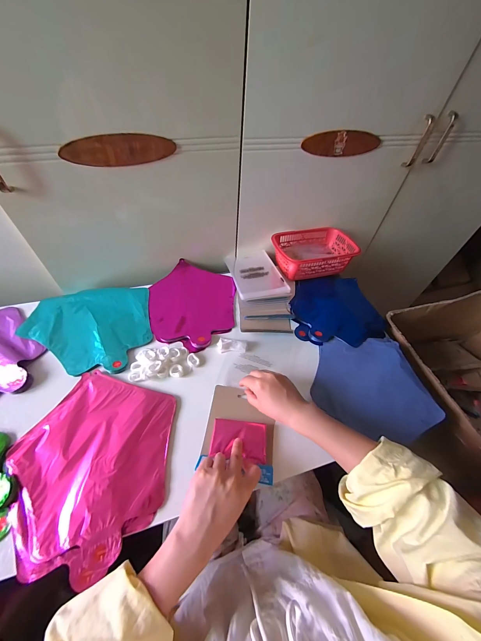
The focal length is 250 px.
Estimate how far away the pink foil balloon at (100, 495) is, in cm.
37.5
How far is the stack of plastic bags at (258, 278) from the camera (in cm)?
65.2
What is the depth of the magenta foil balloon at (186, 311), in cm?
58.0
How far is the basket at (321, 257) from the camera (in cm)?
67.9
